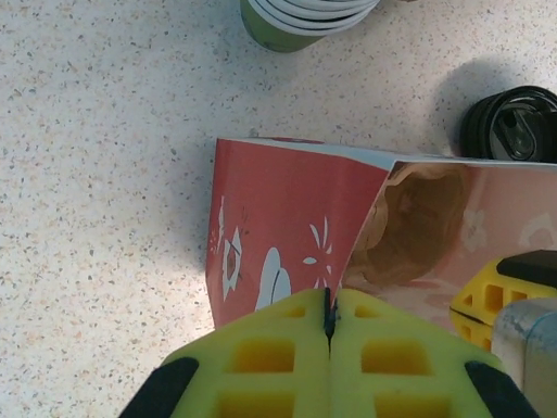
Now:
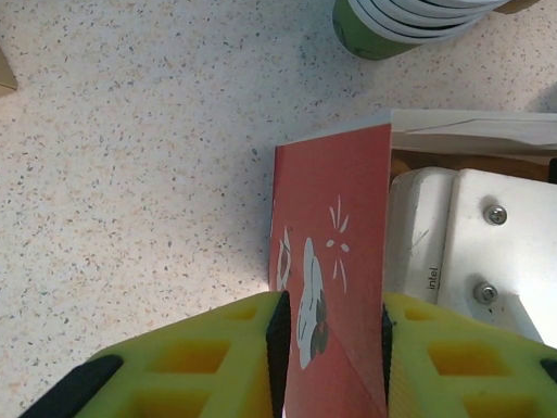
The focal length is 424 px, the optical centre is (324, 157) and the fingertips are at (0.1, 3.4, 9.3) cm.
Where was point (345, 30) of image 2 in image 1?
[252, 27]
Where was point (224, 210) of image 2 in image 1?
[146, 212]
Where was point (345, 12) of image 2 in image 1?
[248, 11]
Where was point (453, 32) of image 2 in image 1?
[349, 23]
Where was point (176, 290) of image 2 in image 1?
[103, 298]
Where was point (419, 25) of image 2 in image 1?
[315, 19]
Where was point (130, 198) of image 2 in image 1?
[44, 209]
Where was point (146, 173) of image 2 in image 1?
[58, 182]
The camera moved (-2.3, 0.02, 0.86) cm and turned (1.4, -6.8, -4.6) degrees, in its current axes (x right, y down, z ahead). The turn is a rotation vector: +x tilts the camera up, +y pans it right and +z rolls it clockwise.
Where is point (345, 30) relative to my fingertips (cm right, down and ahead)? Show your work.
Match in image 1: (252, 27)
Lens distortion: small
Corrected for the turn = (252, 27) rotated by (-1.4, 6.8, 4.6) degrees = (313, 36)
Shift in x = 313 - 345 = -32 px
Pixels from centre = 313 - 324 = -11 px
Depth = (focal length * move right - pixels from centre * move ahead) / shift = (424 * (-2.3) - (-11) * 0.86) / (-32) = (-975.2 - (-9.46)) / (-32) = -965.74 / (-32) = 30.2 cm
Right of the camera = (x - centre x) * depth / focal length = (345 - 324) * 30.2 / 424 = 1.5 cm
Down from the camera = (y - centre y) * depth / focal length = (30 - 157) * 30.2 / 424 = -9.0 cm
From the fingertips = (right, down, depth) - fingertips = (1.5, -9.0, 30.2) - (0.1, 3.4, 9.3) = (1.4, -12.4, 20.9) cm
Would the fingertips close on that exact spot? no
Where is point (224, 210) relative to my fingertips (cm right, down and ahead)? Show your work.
Match in image 1: (146, 212)
Lens distortion: small
Corrected for the turn = (146, 212) rotated by (-1.4, 6.8, 4.6) degrees = (198, 208)
Shift in x = 198 - 224 = -26 px
Pixels from centre = 198 - 324 = -126 px
Depth = (focal length * move right - pixels from centre * move ahead) / shift = (424 * (-2.3) - (-126) * 0.86) / (-26) = (-975.2 - (-108.36)) / (-26) = -866.84 / (-26) = 33.3 cm
Right of the camera = (x - centre x) * depth / focal length = (224 - 324) * 33.3 / 424 = -7.9 cm
Down from the camera = (y - centre y) * depth / focal length = (210 - 157) * 33.3 / 424 = 4.2 cm
From the fingertips = (right, down, depth) - fingertips = (-7.9, 4.2, 33.3) - (0.1, 3.4, 9.3) = (-8.0, 0.8, 24.0) cm
Would the fingertips close on that exact spot? no
